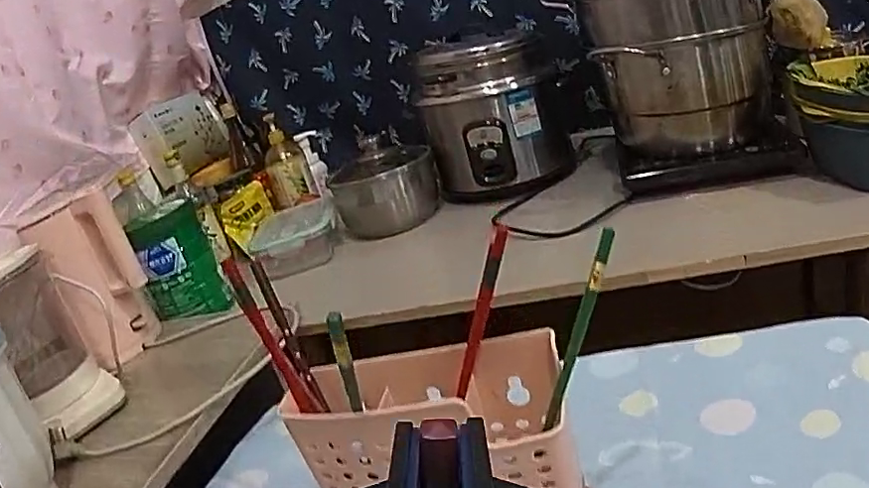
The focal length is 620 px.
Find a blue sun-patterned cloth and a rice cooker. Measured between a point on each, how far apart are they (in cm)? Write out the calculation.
Blue sun-patterned cloth: pixel (314, 47), depth ≈ 123.1 cm
Rice cooker: pixel (485, 91), depth ≈ 91.8 cm
Difference in the image plane ≈ 40.3 cm
Depth difference = 123.1 − 91.8 = 31.3 cm
Distance = √(difference in the image plane² + depth difference²) = √(40.3² + 31.3²) = 51.0 cm
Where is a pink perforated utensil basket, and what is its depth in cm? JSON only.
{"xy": [347, 449], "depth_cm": 39.3}
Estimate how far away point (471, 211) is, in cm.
100.4
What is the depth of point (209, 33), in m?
1.256
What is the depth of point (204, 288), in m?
0.890
